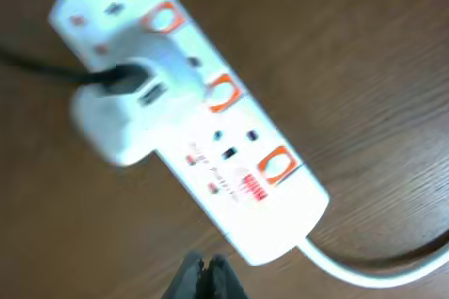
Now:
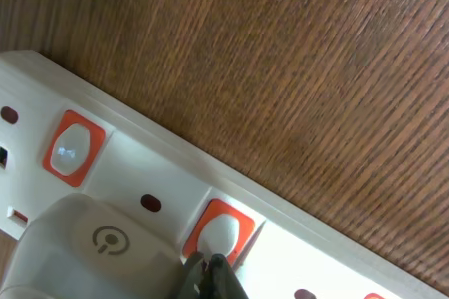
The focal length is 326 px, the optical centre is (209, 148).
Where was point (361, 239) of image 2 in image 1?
[281, 131]
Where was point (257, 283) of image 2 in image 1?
[229, 124]
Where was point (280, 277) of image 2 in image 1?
[241, 124]
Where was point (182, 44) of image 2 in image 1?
out of view
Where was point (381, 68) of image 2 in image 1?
[317, 46]
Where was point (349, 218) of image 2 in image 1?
[279, 118]
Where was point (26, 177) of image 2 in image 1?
[125, 25]
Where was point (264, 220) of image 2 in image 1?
[244, 92]
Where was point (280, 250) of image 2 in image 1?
[246, 110]
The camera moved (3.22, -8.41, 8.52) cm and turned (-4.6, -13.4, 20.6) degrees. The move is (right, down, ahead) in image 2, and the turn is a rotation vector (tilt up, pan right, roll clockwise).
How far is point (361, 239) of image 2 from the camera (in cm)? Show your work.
Match in image 1: (281, 131)
Lens distortion: small
With the camera's turn undone = (281, 131) rotated by (4.6, 13.4, -20.6) degrees = (350, 62)
Disparity in y = 62 - 239 = -177 px
Pixels from centre = 62 - 148 = -86 px
Depth = (focal length · move down - pixels from centre · move ahead) / disparity = (326 · (-8.41) - (-86) · 8.52) / (-177) = (-2741.66 - (-732.72)) / (-177) = -2008.94 / (-177) = 11.3 cm
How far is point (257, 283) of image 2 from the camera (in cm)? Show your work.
Match in image 1: (229, 124)
Lens distortion: small
With the camera's turn undone = (229, 124) rotated by (4.6, 13.4, -20.6) degrees = (292, 77)
Disparity in y = 77 - 283 = -206 px
Pixels from centre = 77 - 148 = -71 px
Depth = (focal length · move down - pixels from centre · move ahead) / disparity = (326 · (-8.41) - (-71) · 8.52) / (-206) = (-2741.66 - (-604.92)) / (-206) = -2136.74 / (-206) = 10.4 cm
